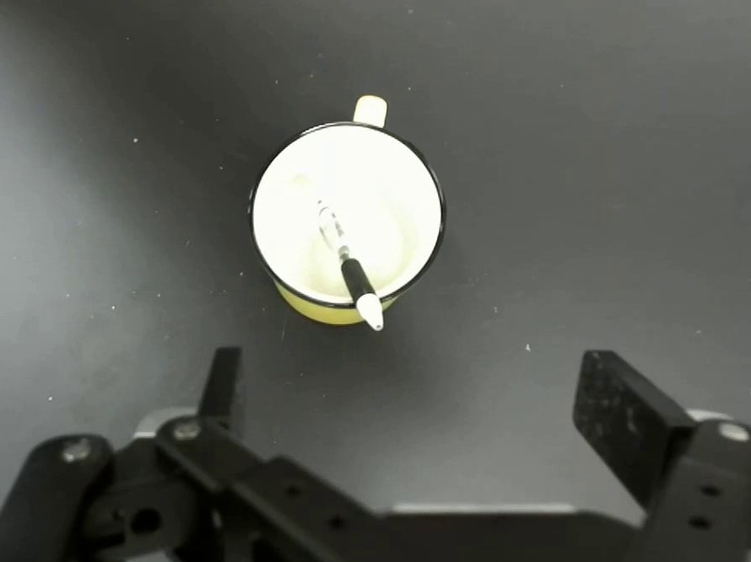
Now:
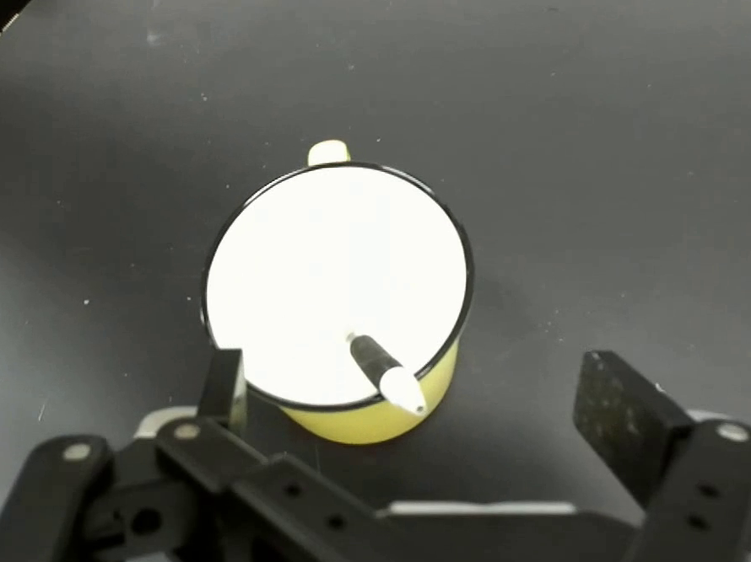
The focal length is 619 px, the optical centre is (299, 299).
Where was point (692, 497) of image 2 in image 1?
on the gripper
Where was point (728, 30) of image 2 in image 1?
[701, 98]
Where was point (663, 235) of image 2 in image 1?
[580, 243]
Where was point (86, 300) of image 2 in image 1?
[136, 139]
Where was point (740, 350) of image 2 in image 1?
[590, 339]
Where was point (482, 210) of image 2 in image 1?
[465, 177]
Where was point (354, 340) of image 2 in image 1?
[346, 261]
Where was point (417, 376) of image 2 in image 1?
[381, 300]
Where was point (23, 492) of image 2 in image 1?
on the gripper
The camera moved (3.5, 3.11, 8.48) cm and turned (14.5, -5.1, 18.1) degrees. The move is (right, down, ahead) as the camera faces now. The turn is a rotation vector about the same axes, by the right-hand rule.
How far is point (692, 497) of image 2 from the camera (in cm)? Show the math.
Same point in image 1: it moves with the camera, so can't triangulate
Depth ~ 9.0 cm
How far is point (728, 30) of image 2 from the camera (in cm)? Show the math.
Same point in image 1: (701, 98)
Lens distortion: small
Corrected for the turn = (701, 98) rotated by (-14.5, 5.1, -18.1) degrees = (691, 133)
Parallax in y = 133 - 30 = 103 px
Pixels from centre = 133 - 299 = -166 px
Depth = (focal length * move down - pixels from centre * move ahead) / parallax = (619 * 3.11 - (-166) * 8.48) / 103 = (1925.09 - (-1407.68)) / 103 = 3332.77 / 103 = 32.4 cm
